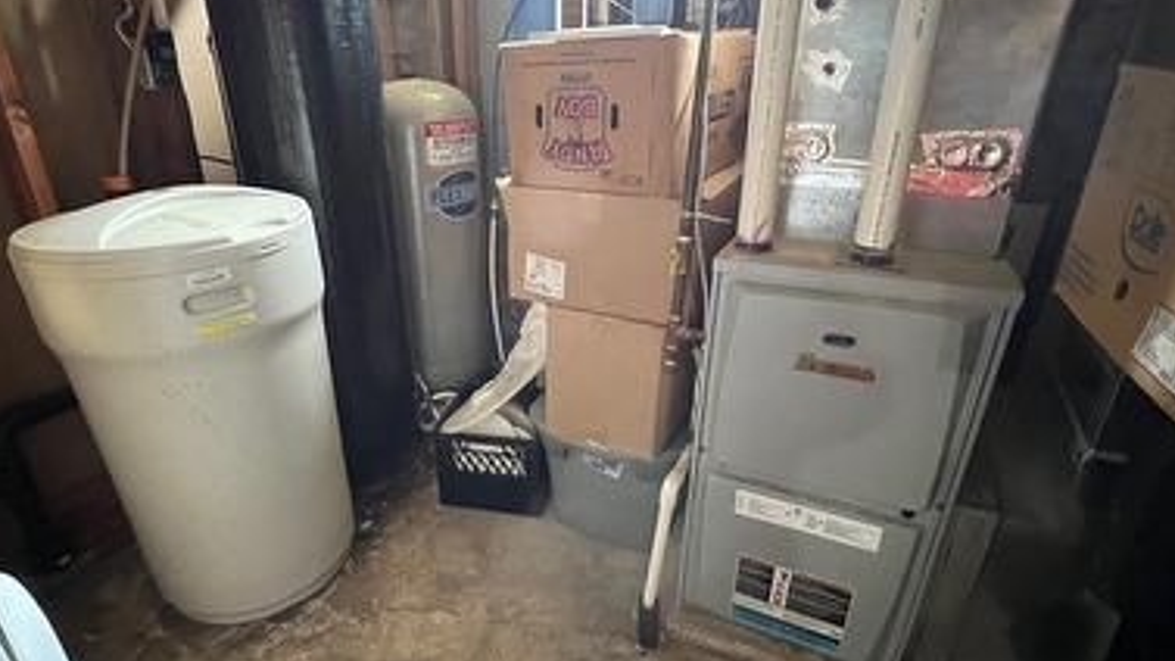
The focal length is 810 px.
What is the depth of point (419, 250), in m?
2.303
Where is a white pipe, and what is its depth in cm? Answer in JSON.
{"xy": [917, 26], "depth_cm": 119.8}
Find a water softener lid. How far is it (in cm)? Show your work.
Position in the image: (163, 229)
Edges: (10, 247), (310, 213)
Span in pixels = sqrt((310 - 10)^2 + (247 - 213)^2) = 302 px
Physical span ≈ 54.7 cm
Distance = focal length * physical span / span in pixels = 810 * 54.7 / 302 = 146.7 cm
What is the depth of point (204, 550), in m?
1.677
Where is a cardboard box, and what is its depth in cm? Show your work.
Position in the image: (621, 107)
Edges: (509, 120), (749, 95)
Span in pixels = sqrt((749 - 509)^2 + (120 - 95)^2) = 241 px
Physical span ≈ 45.5 cm
Distance = focal length * physical span / span in pixels = 810 * 45.5 / 241 = 152.9 cm
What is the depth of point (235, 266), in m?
1.448
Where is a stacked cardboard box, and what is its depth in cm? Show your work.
Position in the image: (615, 216)
Edges: (606, 447), (628, 29)
Span in pixels = sqrt((628 - 606)^2 + (447 - 29)^2) = 419 px
Physical span ≈ 83.5 cm
Distance = focal length * physical span / span in pixels = 810 * 83.5 / 419 = 161.4 cm
